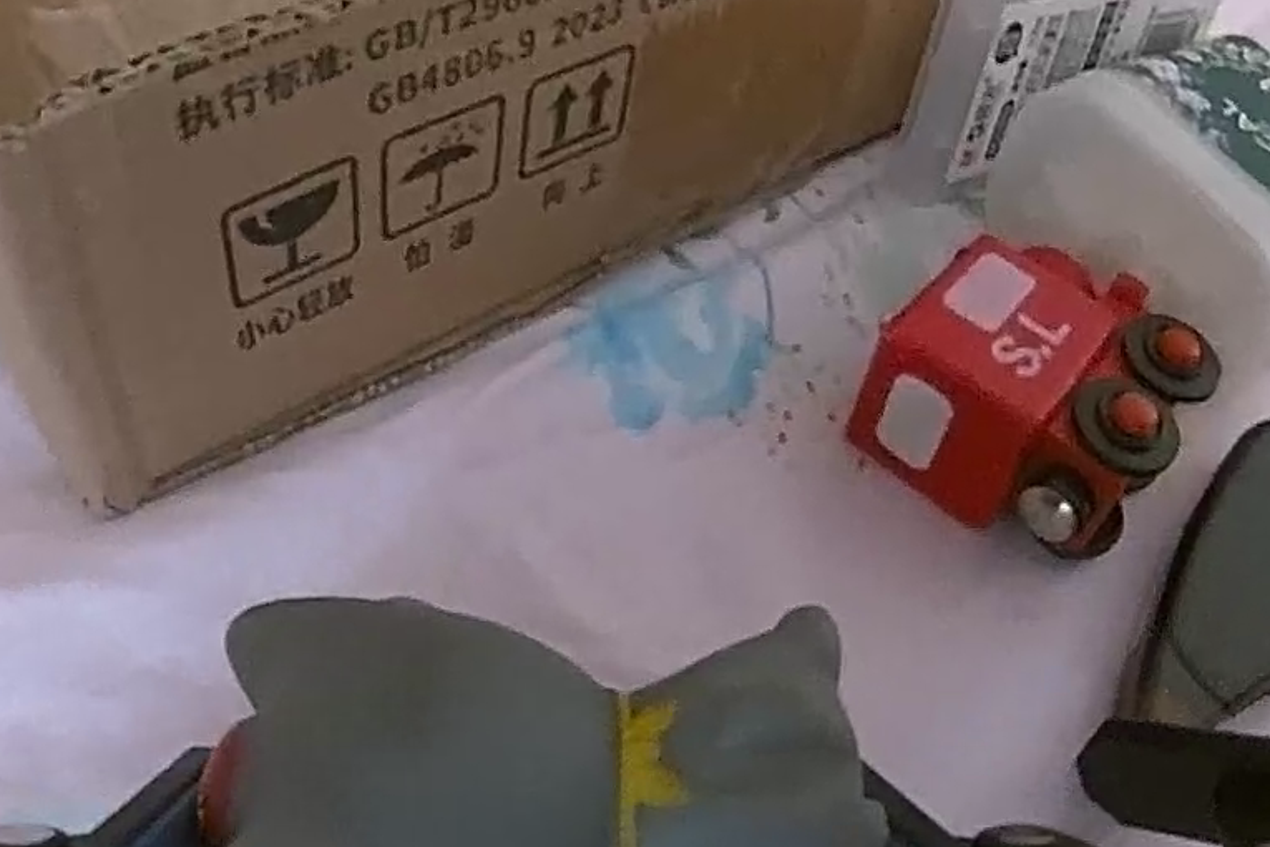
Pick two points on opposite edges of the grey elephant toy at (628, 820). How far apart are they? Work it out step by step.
True span ≈ 6.9 cm
Opposite edges: (202, 812), (884, 826)
Apparent span = √((884 - 202)² + (826 - 812)²) = 682 px
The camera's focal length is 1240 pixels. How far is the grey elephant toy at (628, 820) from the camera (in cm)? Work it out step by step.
Distance = focal length × true span / apparent span = 1240 × 6.9 / 682 = 12.5 cm
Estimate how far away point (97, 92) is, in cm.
12.3
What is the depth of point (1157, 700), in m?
0.165
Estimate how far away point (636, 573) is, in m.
0.184
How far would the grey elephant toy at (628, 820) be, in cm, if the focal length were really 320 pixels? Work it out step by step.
Distance = focal length × true span / apparent span = 320 × 6.9 / 682 = 3.2 cm
